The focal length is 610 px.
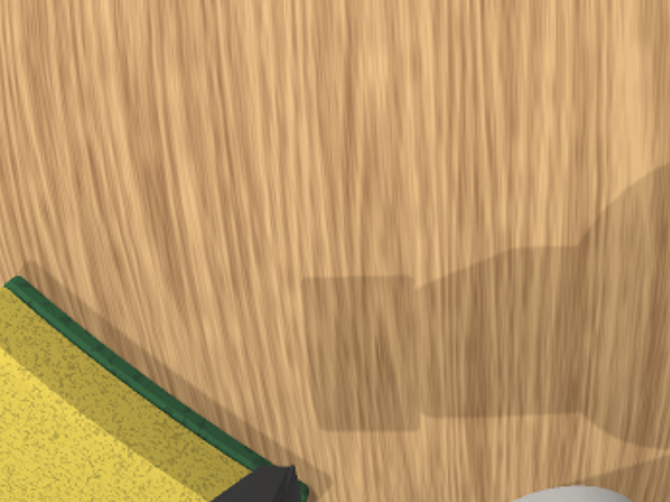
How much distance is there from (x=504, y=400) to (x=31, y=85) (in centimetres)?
13.2

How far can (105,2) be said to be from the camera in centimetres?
11.8

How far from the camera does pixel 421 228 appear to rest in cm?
12.4

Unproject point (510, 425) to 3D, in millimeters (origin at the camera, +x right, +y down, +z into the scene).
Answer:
(41, 42, 137)

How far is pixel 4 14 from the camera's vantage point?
0.12m

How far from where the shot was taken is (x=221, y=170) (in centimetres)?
12.6

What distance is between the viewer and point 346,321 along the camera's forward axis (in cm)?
13.4

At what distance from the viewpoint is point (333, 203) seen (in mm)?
125

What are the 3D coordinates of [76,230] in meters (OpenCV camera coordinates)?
(-0.062, -0.005, 0.137)

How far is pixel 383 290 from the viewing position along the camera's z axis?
0.13 m

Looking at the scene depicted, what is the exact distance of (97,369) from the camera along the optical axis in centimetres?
13.8

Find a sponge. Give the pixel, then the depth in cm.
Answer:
(72, 437), 12.5 cm

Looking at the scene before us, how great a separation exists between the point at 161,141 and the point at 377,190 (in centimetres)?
4.7
